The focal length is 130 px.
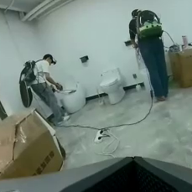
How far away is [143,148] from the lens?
3.398 feet

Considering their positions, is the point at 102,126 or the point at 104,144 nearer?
the point at 104,144

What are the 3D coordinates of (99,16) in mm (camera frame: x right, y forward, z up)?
(-10, 2572, 1746)

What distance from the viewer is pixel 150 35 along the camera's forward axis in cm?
142.1

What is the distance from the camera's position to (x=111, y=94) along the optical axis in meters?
2.38

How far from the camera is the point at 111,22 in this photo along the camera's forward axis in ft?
8.31

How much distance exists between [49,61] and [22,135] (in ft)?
5.29

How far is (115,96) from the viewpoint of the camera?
7.876 feet

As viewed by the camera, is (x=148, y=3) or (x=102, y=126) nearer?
(x=102, y=126)

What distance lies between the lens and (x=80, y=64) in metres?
3.10

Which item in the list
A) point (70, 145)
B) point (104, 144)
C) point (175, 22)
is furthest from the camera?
point (175, 22)

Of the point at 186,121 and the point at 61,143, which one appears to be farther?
the point at 61,143

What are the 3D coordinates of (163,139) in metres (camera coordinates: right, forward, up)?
(0.601, 1.018, -0.416)

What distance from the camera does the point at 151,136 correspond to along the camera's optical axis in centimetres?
113.9

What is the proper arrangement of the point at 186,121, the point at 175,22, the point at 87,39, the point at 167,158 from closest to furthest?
the point at 167,158 < the point at 186,121 < the point at 175,22 < the point at 87,39

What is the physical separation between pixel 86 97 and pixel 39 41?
1.93 m

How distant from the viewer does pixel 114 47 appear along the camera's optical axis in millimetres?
2690

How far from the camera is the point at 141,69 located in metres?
2.31

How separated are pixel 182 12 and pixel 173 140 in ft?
8.44

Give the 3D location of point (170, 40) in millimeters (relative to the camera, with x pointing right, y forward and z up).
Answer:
(1487, 2179, 1187)

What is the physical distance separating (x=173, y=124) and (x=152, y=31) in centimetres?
115.5

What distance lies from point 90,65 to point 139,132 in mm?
2173

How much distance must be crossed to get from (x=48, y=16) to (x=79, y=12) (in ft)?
2.98
